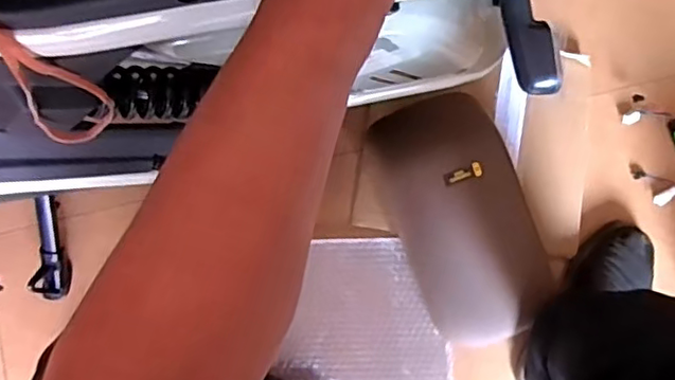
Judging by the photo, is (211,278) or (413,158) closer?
(211,278)

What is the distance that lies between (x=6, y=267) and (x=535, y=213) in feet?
2.58

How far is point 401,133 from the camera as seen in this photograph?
835mm

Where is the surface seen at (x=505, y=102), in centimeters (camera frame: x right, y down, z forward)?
(24.7, -12.9, 94.4)

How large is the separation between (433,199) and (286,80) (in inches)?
22.88

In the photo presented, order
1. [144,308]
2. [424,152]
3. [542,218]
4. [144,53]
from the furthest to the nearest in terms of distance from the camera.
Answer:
[542,218] → [424,152] → [144,53] → [144,308]

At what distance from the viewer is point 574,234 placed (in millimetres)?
920

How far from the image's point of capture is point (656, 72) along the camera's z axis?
990 mm

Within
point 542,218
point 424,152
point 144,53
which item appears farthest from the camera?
point 542,218

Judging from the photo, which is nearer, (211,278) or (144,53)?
(211,278)

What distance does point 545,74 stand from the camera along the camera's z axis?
434 millimetres

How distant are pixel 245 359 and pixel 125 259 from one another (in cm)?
7.5

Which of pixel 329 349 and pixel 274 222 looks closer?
pixel 274 222

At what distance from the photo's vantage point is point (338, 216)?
0.93 meters

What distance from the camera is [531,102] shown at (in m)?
0.94

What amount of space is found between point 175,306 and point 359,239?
63.2 centimetres

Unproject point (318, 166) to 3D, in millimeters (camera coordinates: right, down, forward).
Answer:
(-9, -11, 311)

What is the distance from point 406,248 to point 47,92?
20.93 inches

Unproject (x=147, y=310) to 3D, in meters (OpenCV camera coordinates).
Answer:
(-0.082, 0.052, 0.281)

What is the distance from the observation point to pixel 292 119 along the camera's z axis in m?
0.29

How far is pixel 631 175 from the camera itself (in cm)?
95.1

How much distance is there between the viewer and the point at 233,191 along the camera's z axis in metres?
0.28

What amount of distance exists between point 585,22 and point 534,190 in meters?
0.29
